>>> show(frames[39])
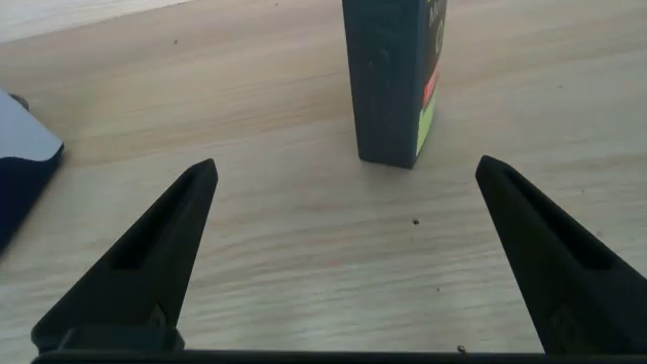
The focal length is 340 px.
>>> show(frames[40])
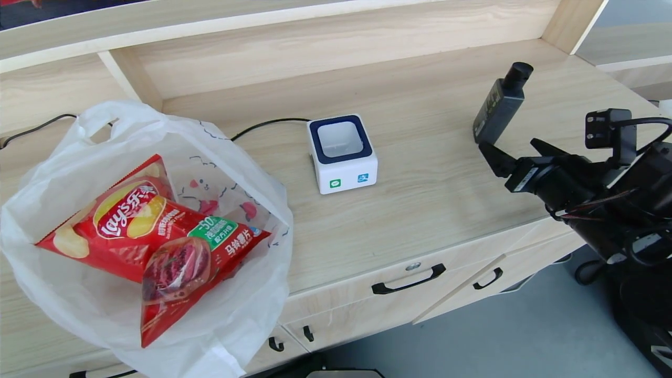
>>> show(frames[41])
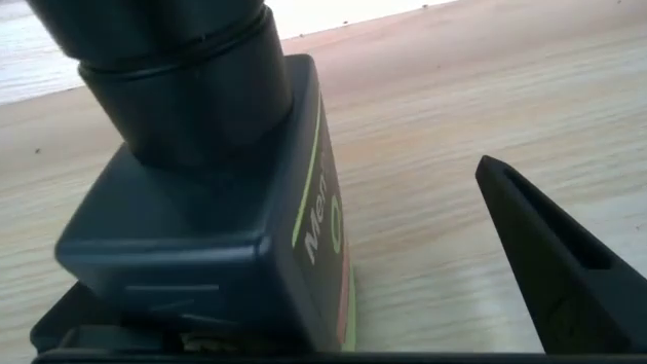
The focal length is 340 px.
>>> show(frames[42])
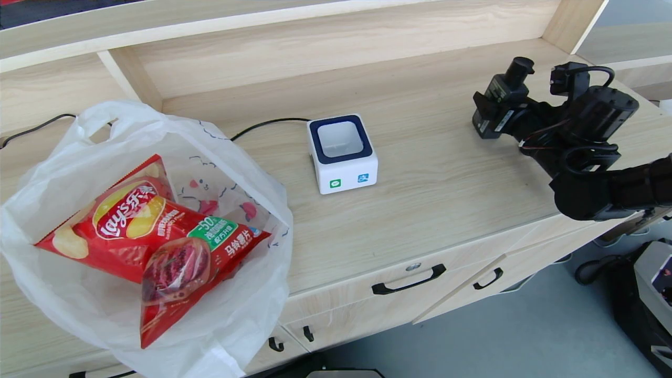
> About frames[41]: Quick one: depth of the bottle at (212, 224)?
Measured from the camera, the bottle at (212, 224) is 1.9 in away.
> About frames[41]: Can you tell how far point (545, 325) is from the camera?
Relative to the camera, point (545, 325) sits at a depth of 3.3 in.
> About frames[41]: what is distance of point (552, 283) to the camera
The z-distance from the camera to point (552, 283) is 3.2 in.
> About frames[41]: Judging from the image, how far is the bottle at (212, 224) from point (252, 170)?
A string stretched from the bottle at (212, 224) to point (252, 170) would measure 0.5 in.
